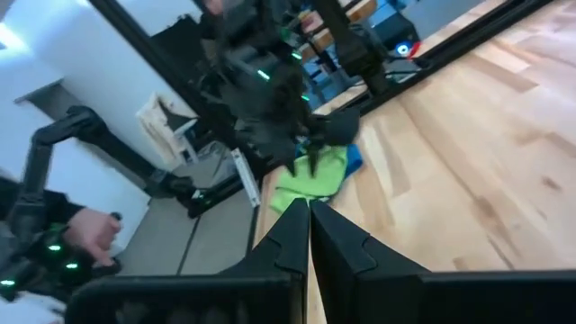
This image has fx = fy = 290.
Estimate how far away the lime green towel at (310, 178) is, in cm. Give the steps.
Physical size ≈ 15.0 cm
Opposite edges: (275, 189), (346, 168)
Apparent size = sqrt((346 - 275)^2 + (189 - 168)^2) = 74 px
Depth = focal length * physical size / apparent size = 290 * 15.0 / 74 = 58.8 cm
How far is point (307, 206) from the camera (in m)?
0.097
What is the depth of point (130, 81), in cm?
382.3
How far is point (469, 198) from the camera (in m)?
0.364
